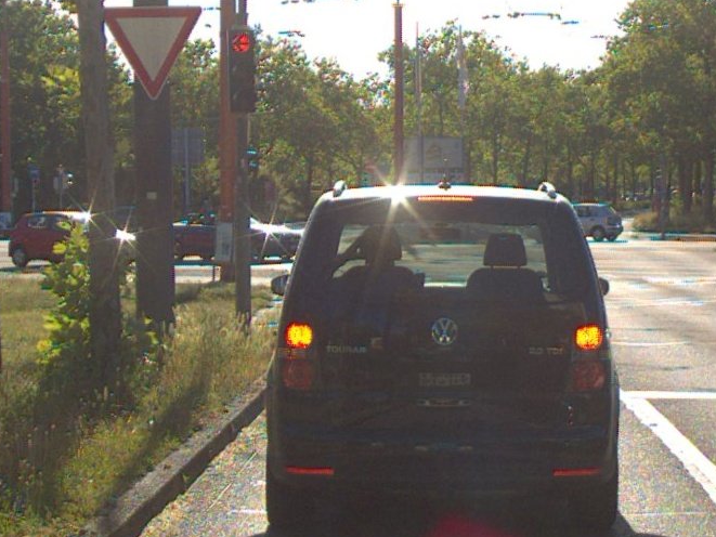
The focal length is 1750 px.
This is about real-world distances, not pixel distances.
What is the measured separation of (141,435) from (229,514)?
67.3 inches

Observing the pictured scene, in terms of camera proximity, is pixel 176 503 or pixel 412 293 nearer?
pixel 176 503

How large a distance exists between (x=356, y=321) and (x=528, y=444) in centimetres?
95

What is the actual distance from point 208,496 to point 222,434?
5.11 ft

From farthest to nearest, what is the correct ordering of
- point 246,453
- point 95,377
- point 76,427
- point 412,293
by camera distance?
point 95,377
point 246,453
point 76,427
point 412,293

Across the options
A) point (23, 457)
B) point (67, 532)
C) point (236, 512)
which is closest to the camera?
point (67, 532)

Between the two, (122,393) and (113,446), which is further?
(122,393)

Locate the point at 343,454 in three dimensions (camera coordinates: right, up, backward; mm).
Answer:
(-62, -810, -8060)

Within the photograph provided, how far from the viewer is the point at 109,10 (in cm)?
1446

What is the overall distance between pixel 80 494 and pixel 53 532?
0.86 metres

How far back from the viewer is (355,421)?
8.03 m

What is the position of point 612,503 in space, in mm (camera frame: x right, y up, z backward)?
(1229, -1085, -8433)

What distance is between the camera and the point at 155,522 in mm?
8522

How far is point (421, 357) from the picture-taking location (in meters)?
8.02

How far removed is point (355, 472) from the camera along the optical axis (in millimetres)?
8042

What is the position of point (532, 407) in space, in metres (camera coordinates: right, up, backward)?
(0.80, -0.60, -7.96)

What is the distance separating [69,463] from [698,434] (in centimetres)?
474

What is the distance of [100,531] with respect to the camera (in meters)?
7.77

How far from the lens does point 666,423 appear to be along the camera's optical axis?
1265 centimetres

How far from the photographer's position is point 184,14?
14.6 m

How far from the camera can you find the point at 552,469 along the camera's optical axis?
26.1 ft

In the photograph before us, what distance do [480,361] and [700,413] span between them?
565 cm

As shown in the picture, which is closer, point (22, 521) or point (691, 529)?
point (22, 521)
